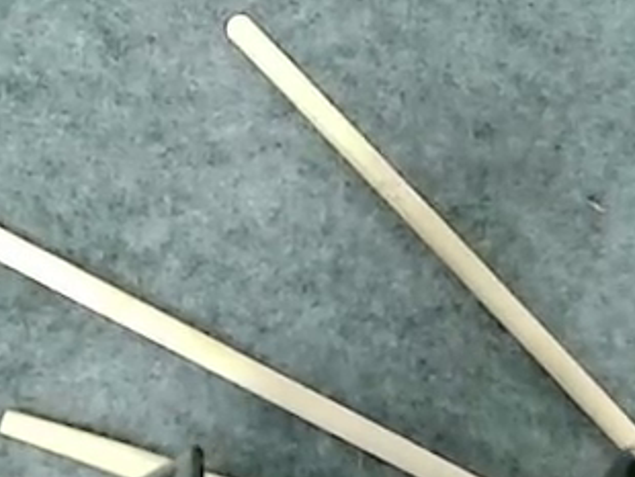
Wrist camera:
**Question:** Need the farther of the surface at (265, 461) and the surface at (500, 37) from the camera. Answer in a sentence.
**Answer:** Of the two, the surface at (265, 461) and the surface at (500, 37), the farther is the surface at (500, 37).

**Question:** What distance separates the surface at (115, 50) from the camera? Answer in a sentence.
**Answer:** The surface at (115, 50) is at a depth of 17.9 centimetres.

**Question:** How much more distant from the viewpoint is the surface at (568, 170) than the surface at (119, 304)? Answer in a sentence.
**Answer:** The depth gap between the surface at (119, 304) and the farther surface at (568, 170) is 2.5 centimetres.

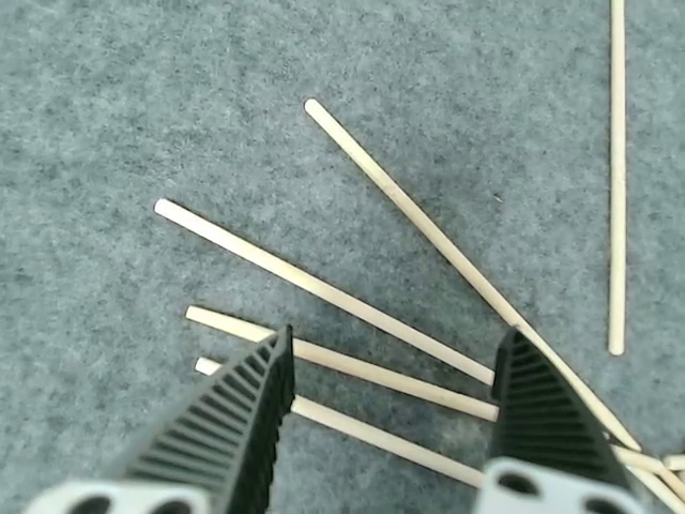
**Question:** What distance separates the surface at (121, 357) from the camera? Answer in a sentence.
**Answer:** The surface at (121, 357) is at a depth of 15.8 centimetres.

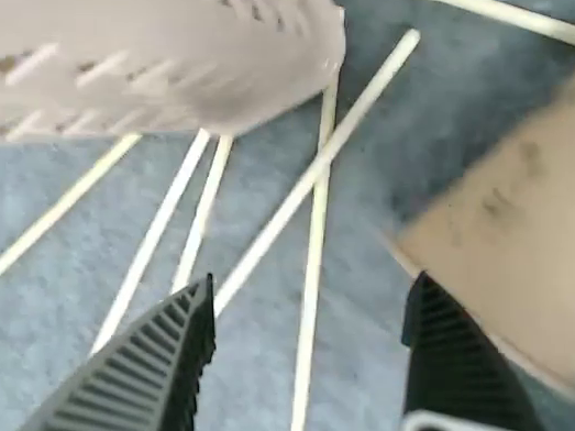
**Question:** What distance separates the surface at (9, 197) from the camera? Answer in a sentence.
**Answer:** The surface at (9, 197) is at a depth of 28.4 centimetres.

